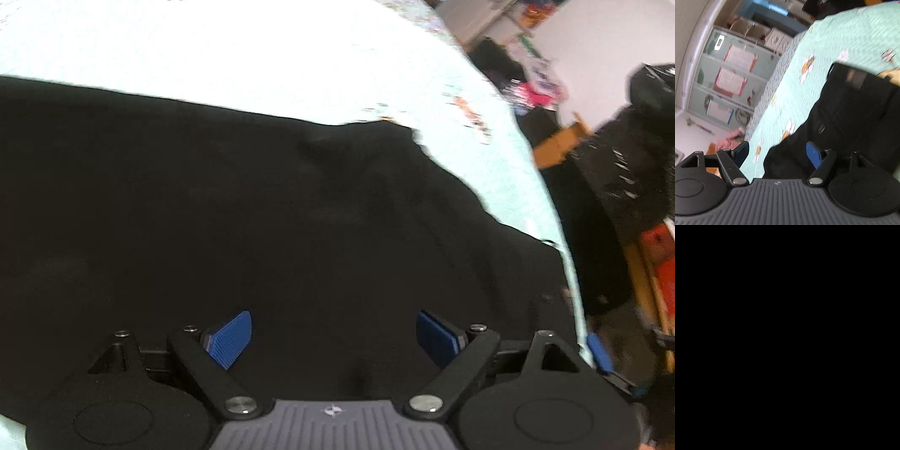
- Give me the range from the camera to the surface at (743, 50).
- 2.260 meters
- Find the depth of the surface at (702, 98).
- 2.552 meters
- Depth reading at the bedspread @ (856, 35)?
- 0.246 meters
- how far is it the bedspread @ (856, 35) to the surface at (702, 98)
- 3.172 meters
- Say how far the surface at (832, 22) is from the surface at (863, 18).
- 0.202 meters
